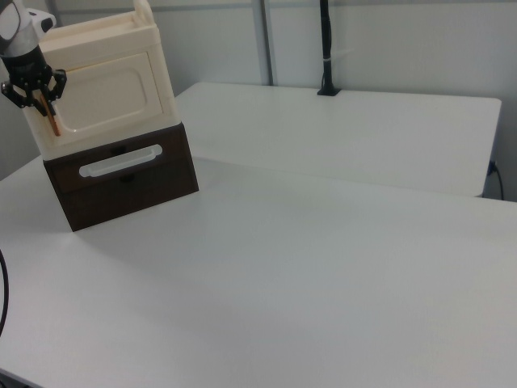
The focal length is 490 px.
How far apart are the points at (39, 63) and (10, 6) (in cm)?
16.4
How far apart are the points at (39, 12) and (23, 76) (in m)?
0.131
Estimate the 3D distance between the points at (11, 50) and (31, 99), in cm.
14.4
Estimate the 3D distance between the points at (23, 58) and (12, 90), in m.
0.101
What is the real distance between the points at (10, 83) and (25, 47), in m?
0.120
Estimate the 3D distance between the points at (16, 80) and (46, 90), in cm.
5.9
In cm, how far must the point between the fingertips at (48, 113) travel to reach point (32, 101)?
5.6
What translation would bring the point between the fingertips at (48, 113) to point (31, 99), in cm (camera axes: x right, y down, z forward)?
-1.1, -2.1, -5.8
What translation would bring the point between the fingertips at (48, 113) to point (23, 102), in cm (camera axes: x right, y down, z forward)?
-2.7, -1.5, -5.8
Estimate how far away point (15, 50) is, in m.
0.918
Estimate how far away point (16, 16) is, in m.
0.846
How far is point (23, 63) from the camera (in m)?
0.950
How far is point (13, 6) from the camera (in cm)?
83.6
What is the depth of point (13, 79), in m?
0.995
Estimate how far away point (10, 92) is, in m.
1.014
